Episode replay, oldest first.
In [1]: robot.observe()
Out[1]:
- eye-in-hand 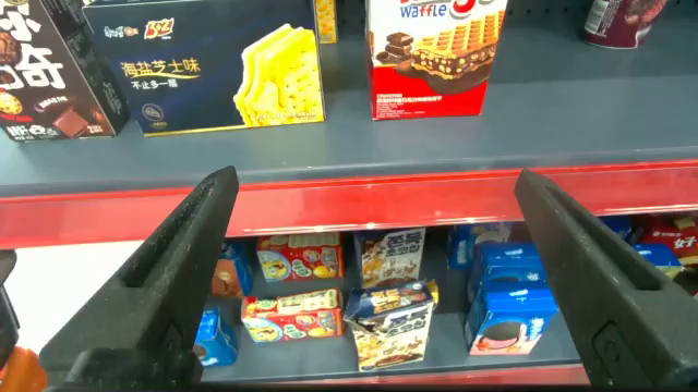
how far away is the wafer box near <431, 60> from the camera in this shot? 28.0 cm
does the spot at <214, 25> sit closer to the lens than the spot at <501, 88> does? yes
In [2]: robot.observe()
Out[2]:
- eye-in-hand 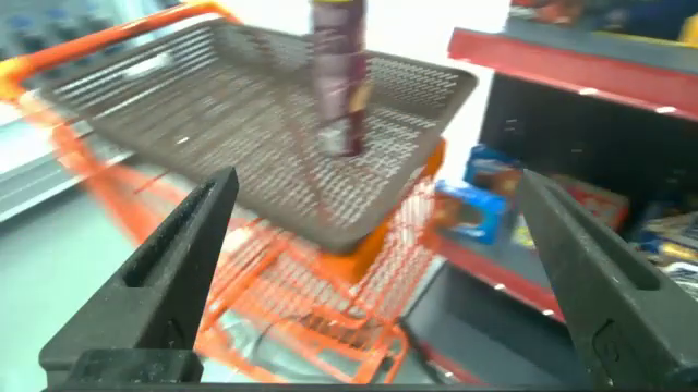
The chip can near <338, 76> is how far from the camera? 38.3 cm
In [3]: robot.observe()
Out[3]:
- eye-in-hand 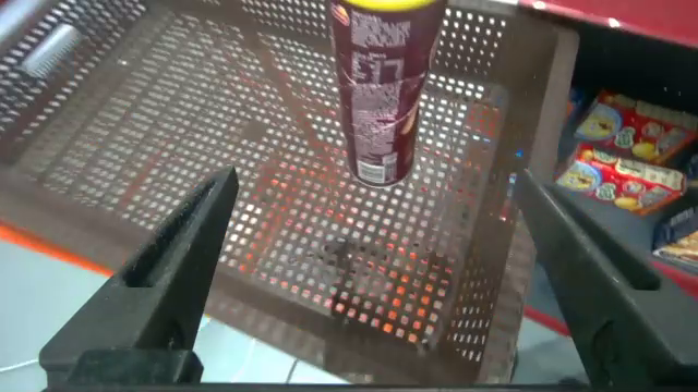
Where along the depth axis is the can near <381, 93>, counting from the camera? 23.6 cm
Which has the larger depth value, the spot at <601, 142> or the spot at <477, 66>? the spot at <601, 142>
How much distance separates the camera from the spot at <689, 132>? 56.7 cm
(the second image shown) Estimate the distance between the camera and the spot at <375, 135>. 51.6 cm
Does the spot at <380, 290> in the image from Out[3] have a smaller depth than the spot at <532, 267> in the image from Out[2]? yes
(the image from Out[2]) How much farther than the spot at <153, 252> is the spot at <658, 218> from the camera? 50.1 cm
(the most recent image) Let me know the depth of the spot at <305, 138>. 39.0 cm
